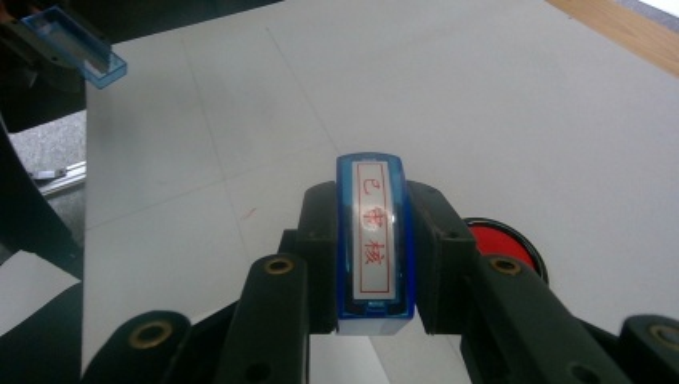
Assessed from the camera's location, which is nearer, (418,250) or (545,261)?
(418,250)

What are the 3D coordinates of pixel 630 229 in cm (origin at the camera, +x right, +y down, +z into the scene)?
(19.0, 2.5, 22.6)

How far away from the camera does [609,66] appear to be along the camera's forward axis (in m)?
0.320

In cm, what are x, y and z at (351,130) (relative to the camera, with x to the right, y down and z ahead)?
(1.1, -5.2, 29.6)

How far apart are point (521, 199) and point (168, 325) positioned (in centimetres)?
24.5

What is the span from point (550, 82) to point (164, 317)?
1.172 ft

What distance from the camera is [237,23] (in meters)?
0.406

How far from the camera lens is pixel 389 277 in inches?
3.45

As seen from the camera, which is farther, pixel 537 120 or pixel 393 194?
pixel 537 120

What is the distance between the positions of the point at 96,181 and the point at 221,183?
4.22 inches

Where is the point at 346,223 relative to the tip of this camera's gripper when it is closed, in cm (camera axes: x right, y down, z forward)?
(-0.7, 0.2, -2.1)

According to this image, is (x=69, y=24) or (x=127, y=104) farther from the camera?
(x=127, y=104)

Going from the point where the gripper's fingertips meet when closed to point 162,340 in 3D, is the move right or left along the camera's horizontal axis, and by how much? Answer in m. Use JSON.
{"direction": "left", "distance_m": 0.037}

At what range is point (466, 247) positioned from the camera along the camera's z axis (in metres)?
0.074

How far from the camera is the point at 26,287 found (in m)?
0.256

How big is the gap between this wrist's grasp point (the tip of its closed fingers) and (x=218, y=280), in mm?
152

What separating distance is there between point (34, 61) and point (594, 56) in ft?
1.454

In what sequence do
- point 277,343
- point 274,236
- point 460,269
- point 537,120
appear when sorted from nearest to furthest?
1. point 277,343
2. point 460,269
3. point 274,236
4. point 537,120

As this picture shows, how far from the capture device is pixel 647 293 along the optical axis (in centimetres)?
20.2

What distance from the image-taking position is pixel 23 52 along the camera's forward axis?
0.657 feet

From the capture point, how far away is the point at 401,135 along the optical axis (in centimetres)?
28.8

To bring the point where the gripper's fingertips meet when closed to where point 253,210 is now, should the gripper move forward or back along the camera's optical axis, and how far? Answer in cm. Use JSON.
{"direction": "forward", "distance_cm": 14.3}

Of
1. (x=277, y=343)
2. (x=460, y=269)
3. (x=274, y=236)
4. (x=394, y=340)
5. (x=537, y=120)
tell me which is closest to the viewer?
(x=277, y=343)

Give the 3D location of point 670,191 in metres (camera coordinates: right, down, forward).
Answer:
(0.230, 0.000, 0.240)

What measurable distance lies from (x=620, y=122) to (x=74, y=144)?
158.7 cm

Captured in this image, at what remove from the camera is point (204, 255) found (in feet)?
0.779

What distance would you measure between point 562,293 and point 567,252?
29 millimetres
